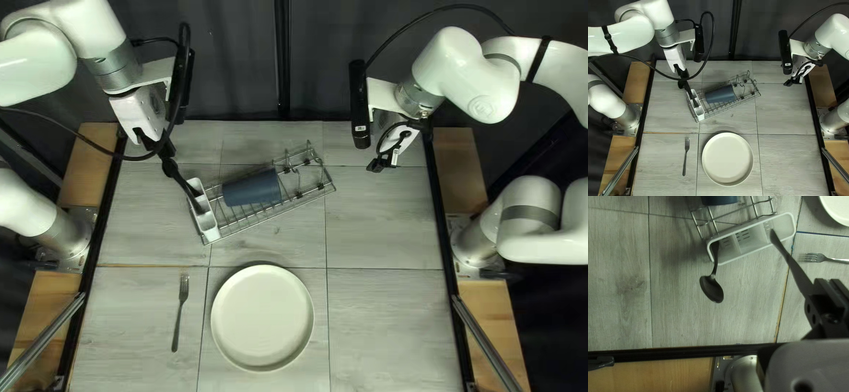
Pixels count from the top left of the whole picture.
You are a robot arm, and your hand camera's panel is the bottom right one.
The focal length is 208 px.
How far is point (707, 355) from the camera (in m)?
0.53
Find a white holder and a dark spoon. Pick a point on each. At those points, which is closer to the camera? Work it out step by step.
White holder: pixel (751, 237), depth ≈ 39.3 cm
Dark spoon: pixel (712, 289), depth ≈ 28.7 cm
Compare the depths: 28.7 < 39.3
Closer: dark spoon
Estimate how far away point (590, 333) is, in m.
0.44
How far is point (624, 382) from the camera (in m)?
0.50
